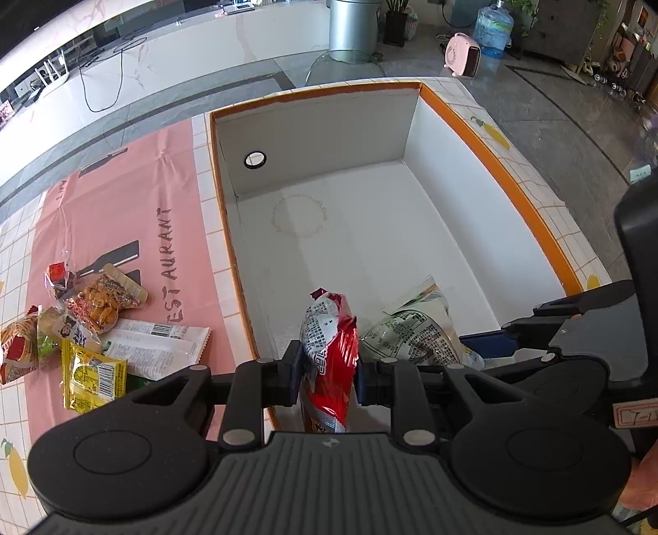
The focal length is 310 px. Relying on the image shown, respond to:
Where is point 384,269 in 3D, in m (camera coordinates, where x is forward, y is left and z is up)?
(0.291, -0.053, 0.005)

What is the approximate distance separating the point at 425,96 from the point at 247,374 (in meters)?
0.304

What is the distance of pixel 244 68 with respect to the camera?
49.39 inches

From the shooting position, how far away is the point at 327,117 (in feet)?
0.887

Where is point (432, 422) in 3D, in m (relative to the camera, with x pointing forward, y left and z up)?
(0.065, -0.025, -0.035)

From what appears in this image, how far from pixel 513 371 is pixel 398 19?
6.490 feet

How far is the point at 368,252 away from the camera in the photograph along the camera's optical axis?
299 millimetres

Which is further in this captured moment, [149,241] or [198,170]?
[198,170]

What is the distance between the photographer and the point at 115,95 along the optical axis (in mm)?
1056

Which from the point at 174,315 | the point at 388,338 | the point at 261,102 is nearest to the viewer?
the point at 388,338

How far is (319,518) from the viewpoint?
0.039m

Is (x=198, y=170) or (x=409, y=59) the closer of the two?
(x=198, y=170)

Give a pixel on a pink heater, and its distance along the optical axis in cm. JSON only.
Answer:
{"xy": [463, 56], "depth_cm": 117.5}

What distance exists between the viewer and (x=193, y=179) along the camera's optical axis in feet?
1.111

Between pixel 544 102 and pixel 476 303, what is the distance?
191.7 cm

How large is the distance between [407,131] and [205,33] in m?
1.394

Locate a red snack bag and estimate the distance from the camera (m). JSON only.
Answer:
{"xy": [329, 350], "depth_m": 0.126}

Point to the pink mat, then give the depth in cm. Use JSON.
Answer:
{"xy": [123, 206], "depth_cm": 32.1}

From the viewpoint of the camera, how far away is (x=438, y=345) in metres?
0.168

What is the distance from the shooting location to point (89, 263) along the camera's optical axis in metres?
0.284
